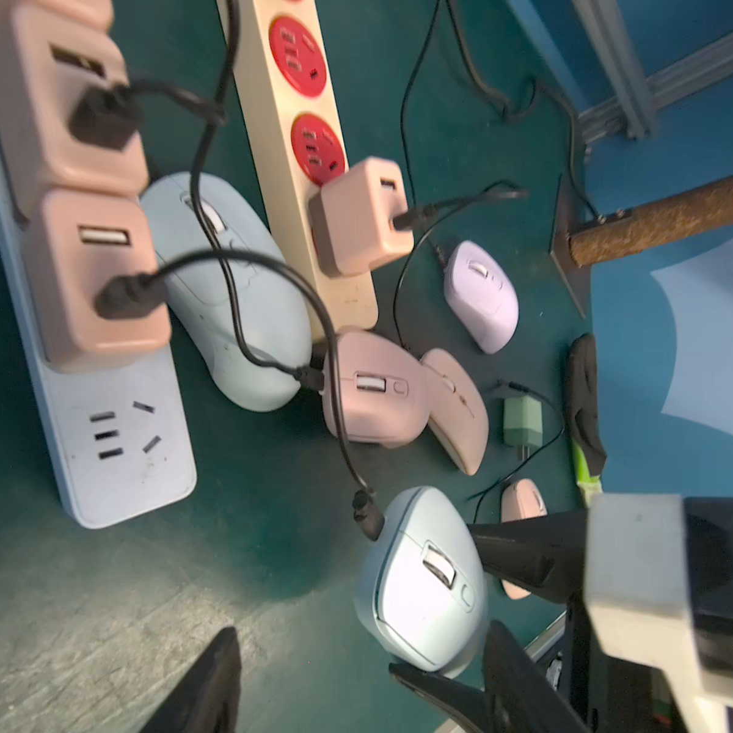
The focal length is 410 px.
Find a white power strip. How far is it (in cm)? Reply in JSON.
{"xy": [110, 416], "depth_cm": 14.8}
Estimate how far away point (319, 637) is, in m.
0.24
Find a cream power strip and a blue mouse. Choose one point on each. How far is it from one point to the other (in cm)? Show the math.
Cream power strip: pixel (281, 72), depth ≈ 20.6 cm
Blue mouse: pixel (273, 314), depth ≈ 19.0 cm
Difference in the image plane ≈ 11.7 cm
Depth difference = 20.6 - 19.0 = 1.6 cm
Straight-line distance = sqrt(difference in the image plane^2 + depth difference^2) = sqrt(11.7^2 + 1.6^2) = 11.8 cm
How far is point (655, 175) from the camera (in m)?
0.63
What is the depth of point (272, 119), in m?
0.21
